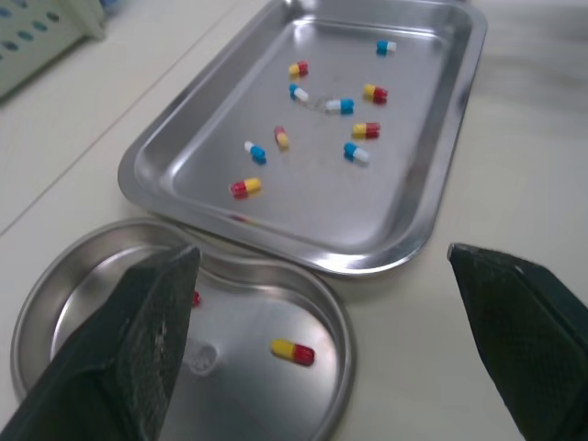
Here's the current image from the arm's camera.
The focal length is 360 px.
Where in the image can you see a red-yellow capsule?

column 292, row 351

